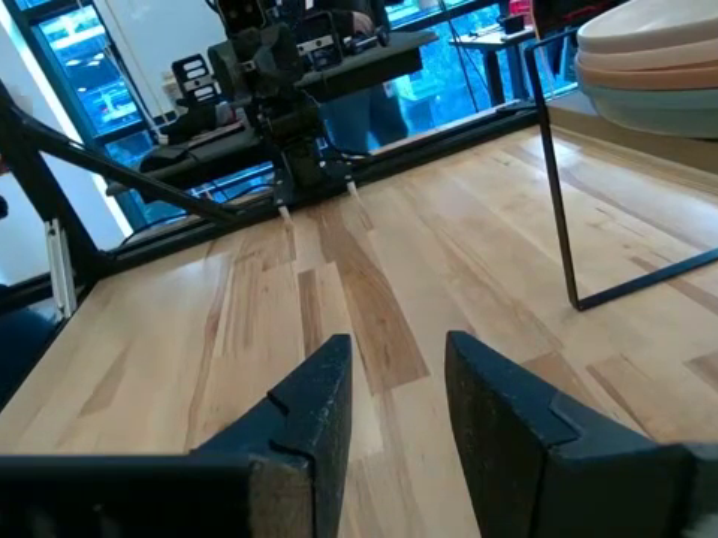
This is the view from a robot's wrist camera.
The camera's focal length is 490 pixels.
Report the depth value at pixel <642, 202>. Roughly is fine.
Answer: That's 18 in.
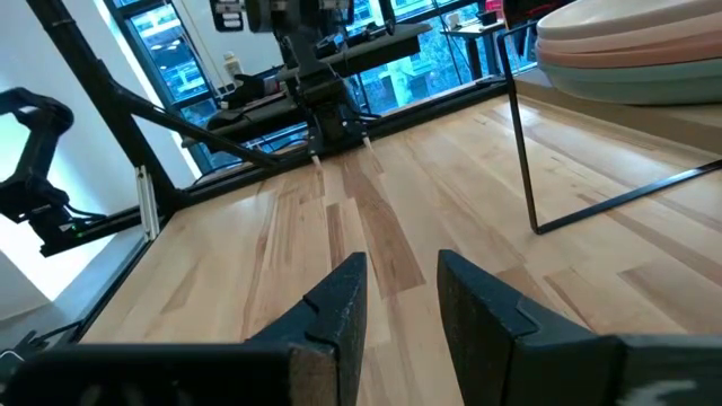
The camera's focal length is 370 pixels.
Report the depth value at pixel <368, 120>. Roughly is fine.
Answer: That's 30 in.
